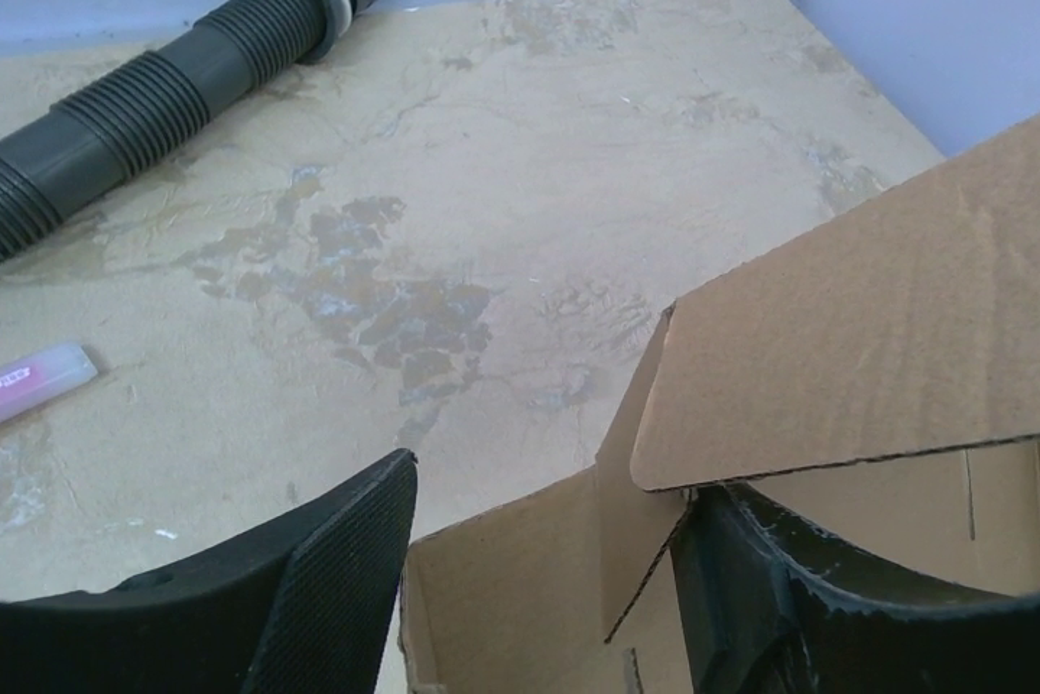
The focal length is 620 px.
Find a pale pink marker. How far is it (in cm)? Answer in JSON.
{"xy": [29, 382], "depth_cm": 27.8}
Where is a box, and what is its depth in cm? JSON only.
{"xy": [922, 372], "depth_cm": 8.7}
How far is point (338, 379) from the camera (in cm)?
33.1
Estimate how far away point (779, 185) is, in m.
0.51
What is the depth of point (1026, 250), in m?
0.08
